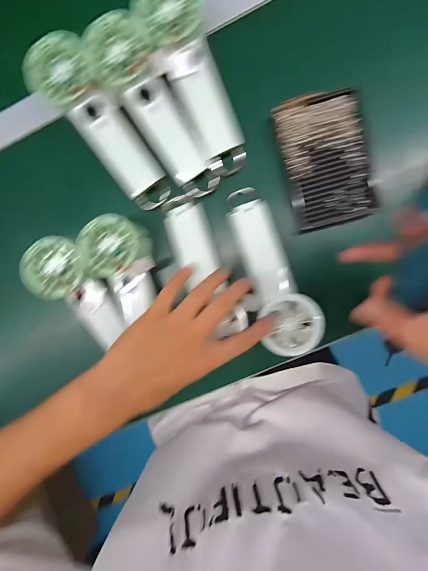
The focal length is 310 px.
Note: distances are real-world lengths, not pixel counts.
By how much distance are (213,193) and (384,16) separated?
754mm

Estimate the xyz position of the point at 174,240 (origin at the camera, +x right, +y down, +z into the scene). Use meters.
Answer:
(-0.046, -0.053, 0.360)

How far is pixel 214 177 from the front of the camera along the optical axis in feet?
1.204

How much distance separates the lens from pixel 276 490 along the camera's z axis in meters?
0.307

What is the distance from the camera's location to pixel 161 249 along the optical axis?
42.9 cm

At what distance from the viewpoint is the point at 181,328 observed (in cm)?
28.6

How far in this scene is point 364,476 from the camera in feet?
1.026

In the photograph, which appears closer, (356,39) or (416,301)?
(416,301)

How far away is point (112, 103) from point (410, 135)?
802 millimetres

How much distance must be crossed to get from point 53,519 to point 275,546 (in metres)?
0.262

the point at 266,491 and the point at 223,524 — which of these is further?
the point at 266,491

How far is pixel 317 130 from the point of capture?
34.7cm

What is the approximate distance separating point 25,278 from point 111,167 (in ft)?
0.522

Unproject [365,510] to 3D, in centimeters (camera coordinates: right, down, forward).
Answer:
(13.2, 19.6, 26.8)

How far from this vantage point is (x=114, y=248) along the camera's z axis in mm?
347

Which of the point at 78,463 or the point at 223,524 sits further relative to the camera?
the point at 78,463

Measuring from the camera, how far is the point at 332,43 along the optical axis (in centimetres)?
81.5

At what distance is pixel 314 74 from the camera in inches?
34.47

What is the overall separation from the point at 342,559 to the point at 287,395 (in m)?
0.211

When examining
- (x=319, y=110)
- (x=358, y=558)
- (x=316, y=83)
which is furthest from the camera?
(x=316, y=83)

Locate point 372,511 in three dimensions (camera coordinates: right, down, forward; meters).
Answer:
(0.137, 0.196, 0.267)

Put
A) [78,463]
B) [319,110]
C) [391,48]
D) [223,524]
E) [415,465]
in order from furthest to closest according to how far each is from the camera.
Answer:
[391,48] > [78,463] > [319,110] > [415,465] > [223,524]

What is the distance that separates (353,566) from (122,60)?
495 millimetres
